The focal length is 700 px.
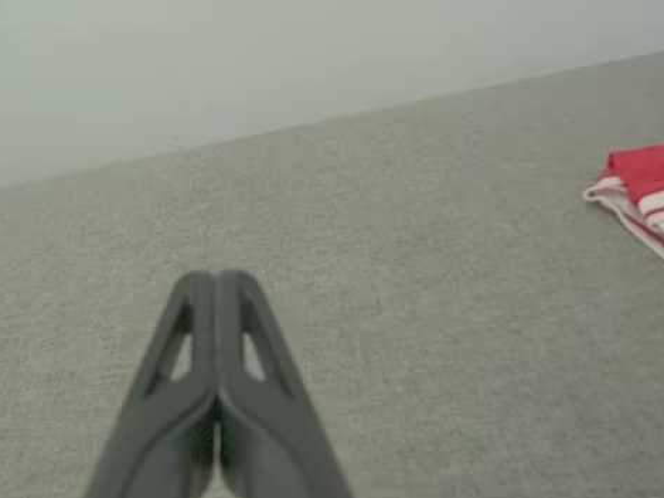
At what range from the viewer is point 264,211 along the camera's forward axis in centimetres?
36.6

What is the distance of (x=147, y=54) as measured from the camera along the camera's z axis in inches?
23.81

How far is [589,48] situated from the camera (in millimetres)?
644

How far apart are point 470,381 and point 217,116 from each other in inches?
17.94

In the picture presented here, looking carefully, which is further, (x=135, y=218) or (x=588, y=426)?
(x=135, y=218)

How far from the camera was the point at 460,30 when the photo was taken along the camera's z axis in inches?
24.59

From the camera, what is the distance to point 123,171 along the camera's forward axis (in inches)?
18.08

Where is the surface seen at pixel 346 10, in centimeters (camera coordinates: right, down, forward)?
(1.0, -20.7, 60.5)

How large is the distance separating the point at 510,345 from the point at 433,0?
426 mm

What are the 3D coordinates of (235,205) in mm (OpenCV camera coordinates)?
(-54, -25, 378)

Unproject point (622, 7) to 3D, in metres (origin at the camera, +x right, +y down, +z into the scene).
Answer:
(0.241, -0.205, 0.629)

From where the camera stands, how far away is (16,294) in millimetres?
334

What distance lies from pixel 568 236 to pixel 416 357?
0.315ft

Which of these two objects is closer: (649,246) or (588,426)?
(588,426)

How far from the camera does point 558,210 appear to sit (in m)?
0.33

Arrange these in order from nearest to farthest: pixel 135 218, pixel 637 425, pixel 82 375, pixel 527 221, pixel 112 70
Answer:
pixel 637 425 → pixel 82 375 → pixel 527 221 → pixel 135 218 → pixel 112 70

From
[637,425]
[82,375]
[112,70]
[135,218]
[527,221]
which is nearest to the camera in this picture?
[637,425]

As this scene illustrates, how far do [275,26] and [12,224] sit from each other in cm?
30.5

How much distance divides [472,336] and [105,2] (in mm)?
470

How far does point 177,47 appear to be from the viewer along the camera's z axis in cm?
60.5

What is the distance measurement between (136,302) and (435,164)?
17.6 centimetres

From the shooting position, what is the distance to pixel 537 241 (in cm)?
31.2
